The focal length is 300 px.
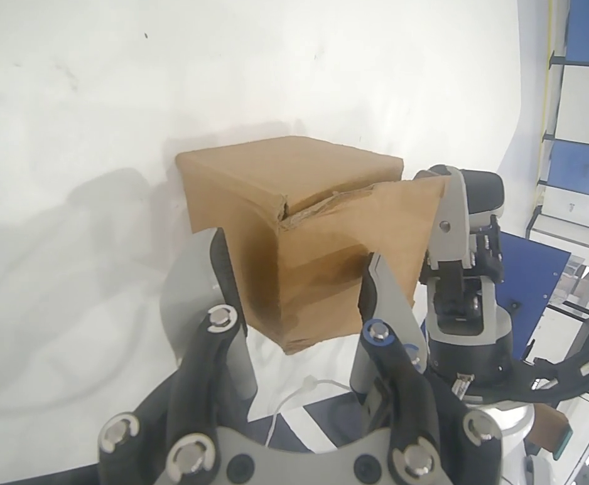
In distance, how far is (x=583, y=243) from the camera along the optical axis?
454.3cm

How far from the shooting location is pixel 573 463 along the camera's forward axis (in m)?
3.61

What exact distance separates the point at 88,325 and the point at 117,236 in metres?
0.05

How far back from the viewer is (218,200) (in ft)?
0.43

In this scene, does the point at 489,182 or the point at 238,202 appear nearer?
the point at 238,202

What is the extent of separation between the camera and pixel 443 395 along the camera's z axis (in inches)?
2.97

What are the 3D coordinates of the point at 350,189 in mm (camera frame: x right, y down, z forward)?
(23, -22, 126)

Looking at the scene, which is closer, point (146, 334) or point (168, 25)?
point (168, 25)

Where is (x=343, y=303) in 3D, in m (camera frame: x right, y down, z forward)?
(0.022, 0.028, 0.133)

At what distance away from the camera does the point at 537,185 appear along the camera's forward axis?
15.008 feet

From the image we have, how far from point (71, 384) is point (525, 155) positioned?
4717 mm

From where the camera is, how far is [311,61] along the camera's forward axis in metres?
0.19

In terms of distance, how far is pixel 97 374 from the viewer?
162 mm

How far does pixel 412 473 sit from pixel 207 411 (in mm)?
46

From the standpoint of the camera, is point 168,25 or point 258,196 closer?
point 258,196

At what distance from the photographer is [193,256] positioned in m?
0.11

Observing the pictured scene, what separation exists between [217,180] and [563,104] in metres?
4.66

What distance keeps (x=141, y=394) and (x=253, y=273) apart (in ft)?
0.43

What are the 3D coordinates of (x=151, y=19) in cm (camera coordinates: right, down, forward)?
(-6.0, -9.4, 12.9)

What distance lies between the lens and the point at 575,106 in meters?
3.14

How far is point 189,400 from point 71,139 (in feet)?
0.38

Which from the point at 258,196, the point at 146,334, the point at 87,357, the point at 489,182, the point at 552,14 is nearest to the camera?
the point at 258,196

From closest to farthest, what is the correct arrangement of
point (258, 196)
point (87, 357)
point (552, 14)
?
point (258, 196)
point (87, 357)
point (552, 14)
